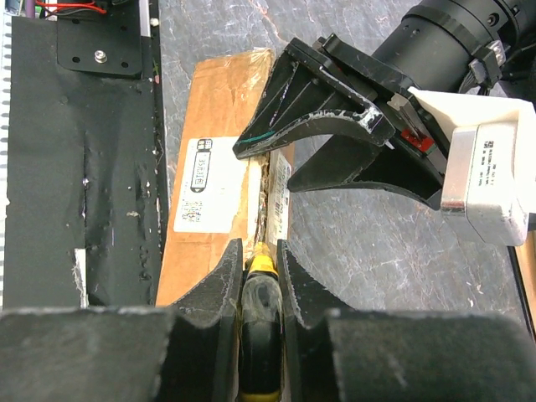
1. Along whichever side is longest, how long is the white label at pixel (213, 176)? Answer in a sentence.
Measured along its longest side, the white label at pixel (213, 176) is about 7.2 cm.
